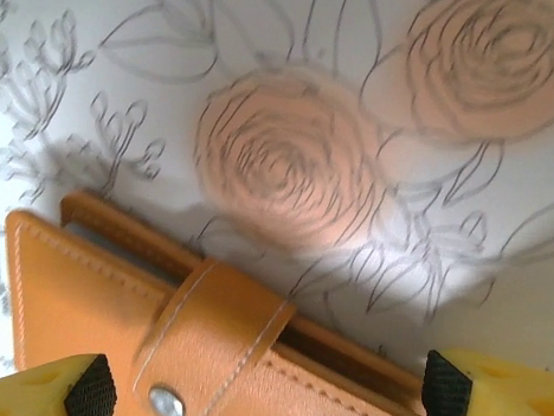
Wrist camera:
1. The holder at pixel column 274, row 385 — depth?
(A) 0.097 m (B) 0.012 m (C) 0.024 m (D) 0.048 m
(A)
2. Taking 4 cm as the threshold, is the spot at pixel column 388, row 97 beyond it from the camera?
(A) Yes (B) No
(A)
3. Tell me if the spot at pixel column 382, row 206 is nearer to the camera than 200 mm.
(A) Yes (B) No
(A)
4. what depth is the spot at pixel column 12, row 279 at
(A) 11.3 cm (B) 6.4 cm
(A)
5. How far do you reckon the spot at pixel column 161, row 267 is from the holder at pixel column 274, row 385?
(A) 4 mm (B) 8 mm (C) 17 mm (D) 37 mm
(D)
